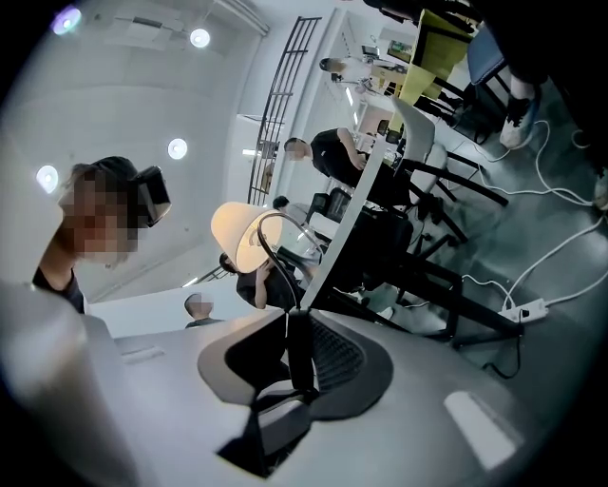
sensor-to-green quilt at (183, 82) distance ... Not in the image.
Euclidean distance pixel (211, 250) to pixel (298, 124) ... 6.19 m.
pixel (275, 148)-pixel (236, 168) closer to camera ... Pixel (275, 148).
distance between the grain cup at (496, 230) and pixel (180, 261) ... Not in the image.
